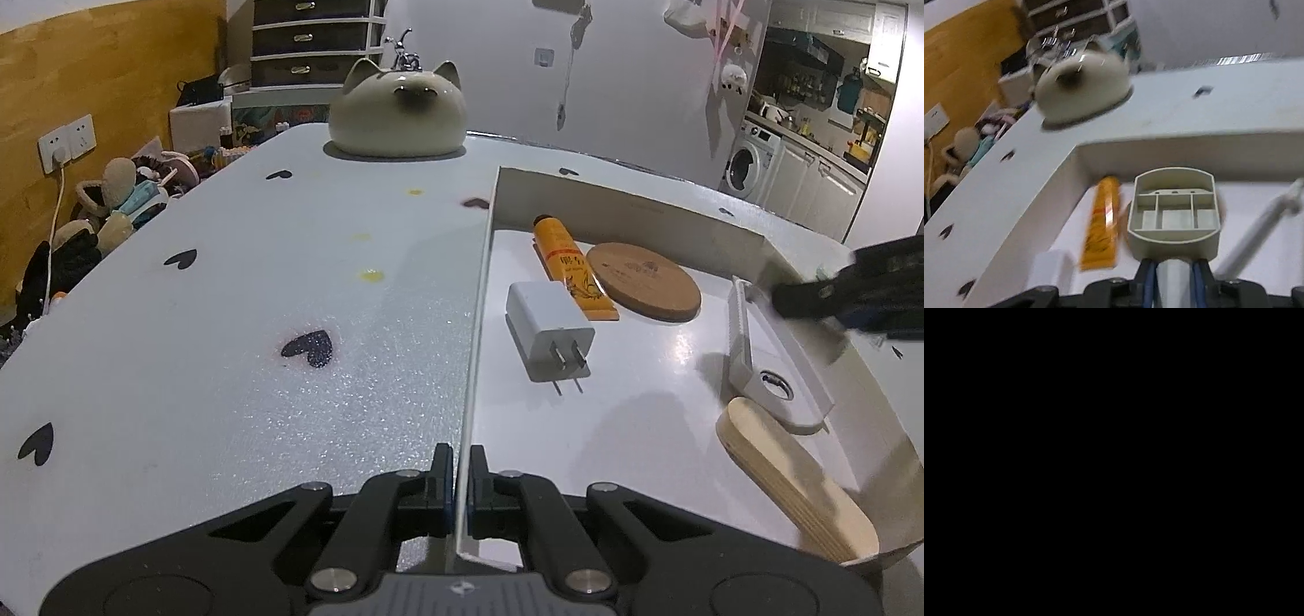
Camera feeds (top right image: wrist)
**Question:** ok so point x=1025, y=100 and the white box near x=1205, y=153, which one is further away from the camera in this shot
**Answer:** point x=1025, y=100

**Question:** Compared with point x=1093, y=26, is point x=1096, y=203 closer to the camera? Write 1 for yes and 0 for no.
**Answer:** 1

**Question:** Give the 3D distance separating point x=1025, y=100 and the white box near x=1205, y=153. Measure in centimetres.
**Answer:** 110.5 centimetres

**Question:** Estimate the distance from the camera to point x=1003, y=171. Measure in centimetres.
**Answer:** 53.3 centimetres

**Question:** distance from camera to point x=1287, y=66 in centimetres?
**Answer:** 46.9 centimetres

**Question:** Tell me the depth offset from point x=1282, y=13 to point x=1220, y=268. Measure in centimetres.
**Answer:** -77.2 centimetres

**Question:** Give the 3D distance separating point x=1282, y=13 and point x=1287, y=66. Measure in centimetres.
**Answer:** 70.2 centimetres

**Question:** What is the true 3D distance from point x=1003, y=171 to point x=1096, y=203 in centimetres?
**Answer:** 26.4 centimetres

